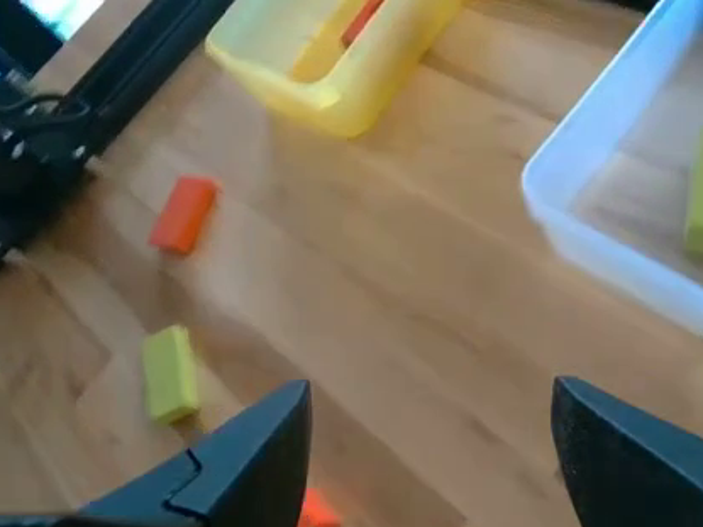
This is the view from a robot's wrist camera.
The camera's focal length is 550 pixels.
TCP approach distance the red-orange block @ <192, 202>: 33 cm
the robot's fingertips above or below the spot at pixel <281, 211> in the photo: Below
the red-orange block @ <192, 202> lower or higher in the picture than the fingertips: Higher
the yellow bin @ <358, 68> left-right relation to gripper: Left
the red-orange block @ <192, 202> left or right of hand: Left
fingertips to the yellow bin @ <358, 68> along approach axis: 30 cm
